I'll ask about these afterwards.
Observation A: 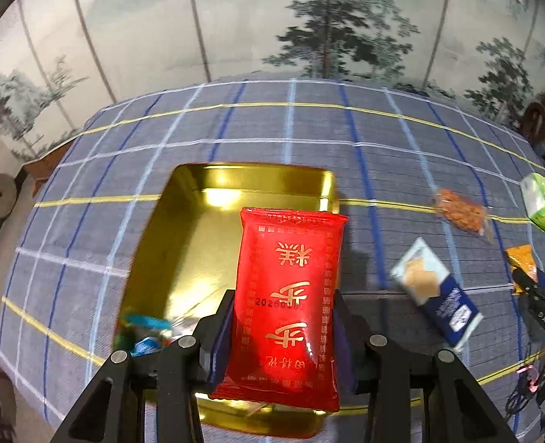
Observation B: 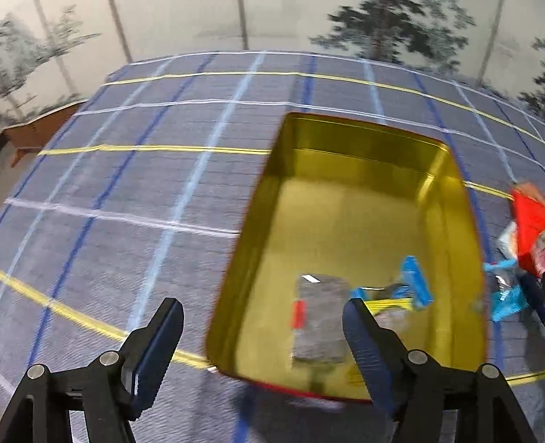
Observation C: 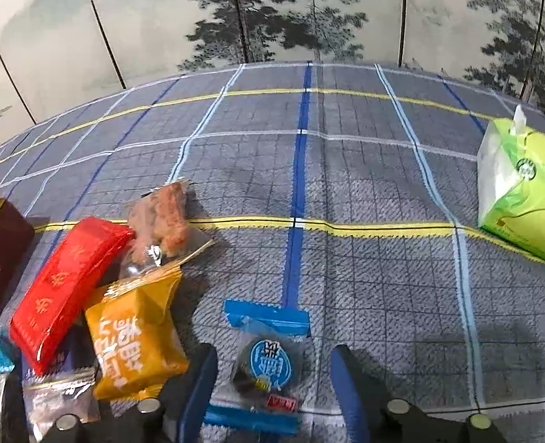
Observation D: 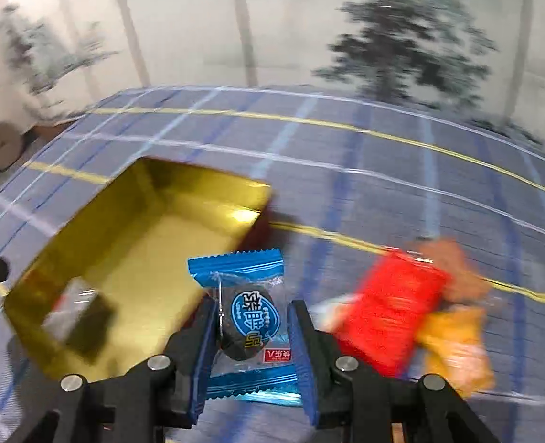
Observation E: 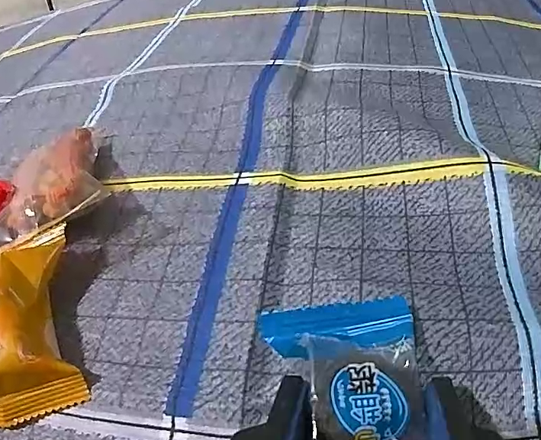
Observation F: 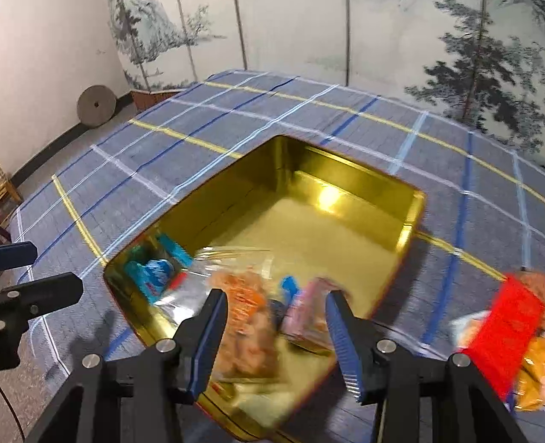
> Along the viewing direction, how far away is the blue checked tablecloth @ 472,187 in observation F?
27.4 cm
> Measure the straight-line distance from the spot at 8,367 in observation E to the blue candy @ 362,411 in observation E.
10.5 cm
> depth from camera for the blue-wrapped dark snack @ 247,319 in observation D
10.6 cm
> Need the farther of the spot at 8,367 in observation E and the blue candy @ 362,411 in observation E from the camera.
the spot at 8,367 in observation E
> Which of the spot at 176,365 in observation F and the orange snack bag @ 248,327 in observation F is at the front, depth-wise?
the spot at 176,365 in observation F
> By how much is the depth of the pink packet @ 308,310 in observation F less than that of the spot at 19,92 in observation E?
15.8 cm
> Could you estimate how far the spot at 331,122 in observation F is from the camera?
39.8 cm
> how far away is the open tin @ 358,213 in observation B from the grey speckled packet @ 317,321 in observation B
12.0 cm
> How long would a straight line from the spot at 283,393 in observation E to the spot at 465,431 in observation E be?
4.0 cm
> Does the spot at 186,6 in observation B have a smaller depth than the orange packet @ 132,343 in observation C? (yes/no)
no
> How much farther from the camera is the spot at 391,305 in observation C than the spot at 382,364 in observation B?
6.5 cm
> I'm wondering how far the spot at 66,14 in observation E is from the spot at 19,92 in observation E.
20.4 cm
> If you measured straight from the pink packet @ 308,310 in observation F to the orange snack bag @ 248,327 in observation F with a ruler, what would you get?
4.2 cm
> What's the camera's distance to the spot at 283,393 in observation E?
9.9 cm
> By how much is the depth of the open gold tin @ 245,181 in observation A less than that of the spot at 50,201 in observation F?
7.8 cm
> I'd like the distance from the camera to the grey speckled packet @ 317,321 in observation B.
16.1 cm
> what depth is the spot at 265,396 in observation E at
12.6 cm
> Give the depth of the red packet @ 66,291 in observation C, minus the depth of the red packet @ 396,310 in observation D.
-5.3 cm
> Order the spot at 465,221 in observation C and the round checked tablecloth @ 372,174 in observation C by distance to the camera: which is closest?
the spot at 465,221 in observation C
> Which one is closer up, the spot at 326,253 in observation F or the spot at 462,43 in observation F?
the spot at 326,253 in observation F
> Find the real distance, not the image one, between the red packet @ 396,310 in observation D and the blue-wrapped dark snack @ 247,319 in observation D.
12.5 cm
